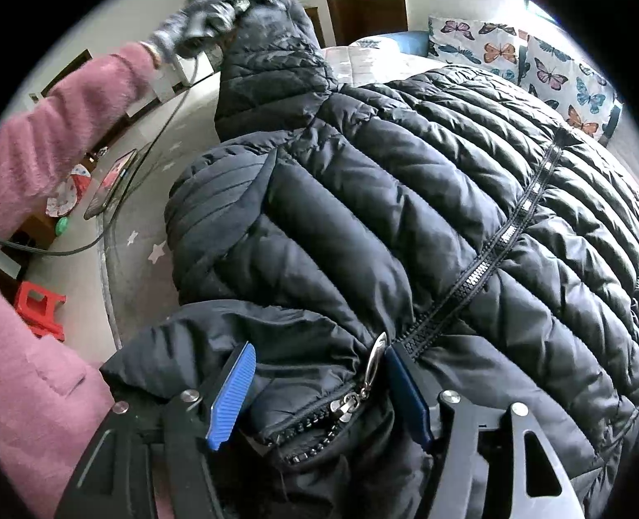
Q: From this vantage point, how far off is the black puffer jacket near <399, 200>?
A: 5.7 in
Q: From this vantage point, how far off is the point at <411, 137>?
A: 6.8 in
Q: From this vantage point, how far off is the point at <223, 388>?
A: 3.0 in
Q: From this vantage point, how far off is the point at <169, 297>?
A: 7.7 in
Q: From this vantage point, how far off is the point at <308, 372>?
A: 4.1 in
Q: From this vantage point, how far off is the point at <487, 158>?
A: 6.2 in
